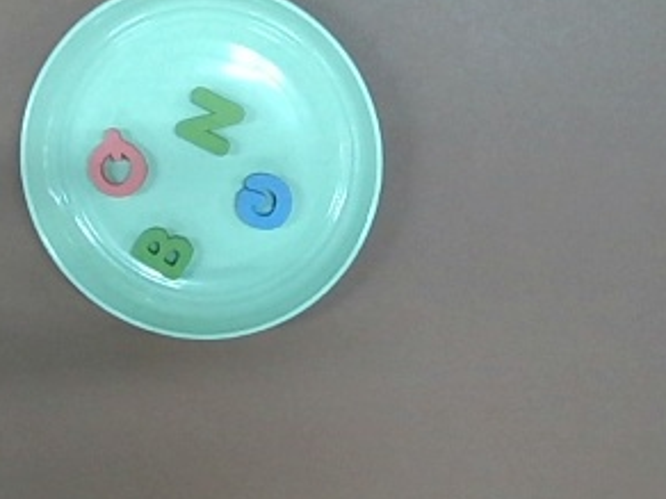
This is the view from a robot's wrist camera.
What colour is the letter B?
Green
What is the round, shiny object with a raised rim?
It is a plate.
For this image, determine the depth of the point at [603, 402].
I'd say 21.6 inches.
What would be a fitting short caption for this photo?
A few colourful toy letters resting on a round dish.
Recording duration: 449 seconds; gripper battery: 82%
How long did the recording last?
The recording lasted 449 seconds.
